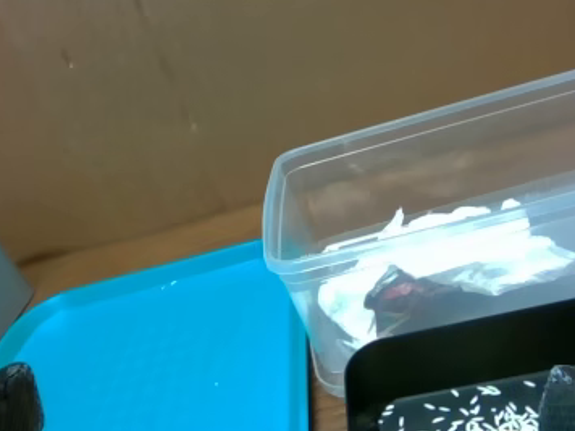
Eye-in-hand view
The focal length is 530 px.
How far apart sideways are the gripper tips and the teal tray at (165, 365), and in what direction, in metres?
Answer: Maybe 0.099 metres to the left.
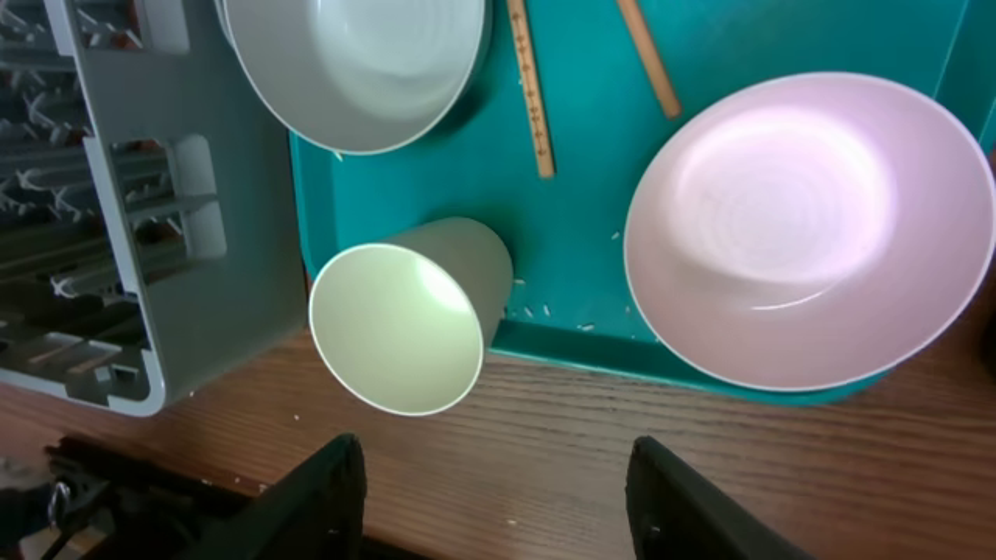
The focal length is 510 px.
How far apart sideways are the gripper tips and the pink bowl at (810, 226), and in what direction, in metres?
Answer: Maybe 0.133 metres to the right.
